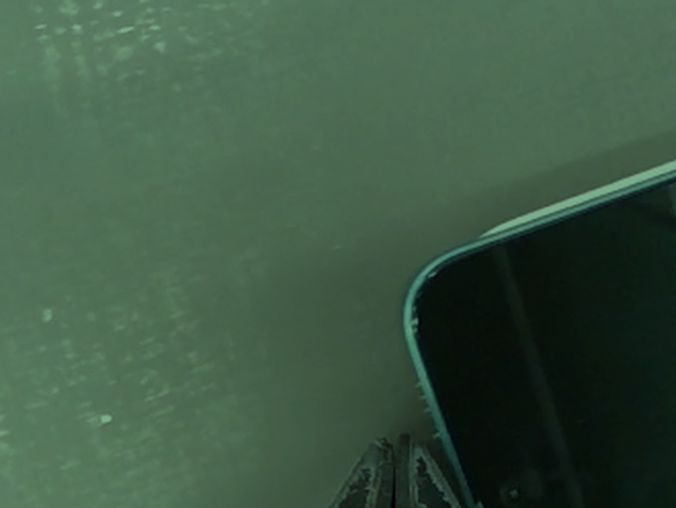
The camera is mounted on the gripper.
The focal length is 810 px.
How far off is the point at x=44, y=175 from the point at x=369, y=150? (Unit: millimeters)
Around 60 mm
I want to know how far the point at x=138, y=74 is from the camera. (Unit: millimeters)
Around 157 mm
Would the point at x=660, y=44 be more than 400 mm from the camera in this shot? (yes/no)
No
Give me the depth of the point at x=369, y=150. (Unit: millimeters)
Around 156 mm
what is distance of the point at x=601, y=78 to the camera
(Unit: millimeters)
Around 159 mm
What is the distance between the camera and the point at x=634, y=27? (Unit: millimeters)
Around 161 mm
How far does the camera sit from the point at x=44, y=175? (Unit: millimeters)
Around 154 mm
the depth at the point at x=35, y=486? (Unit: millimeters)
Around 147 mm
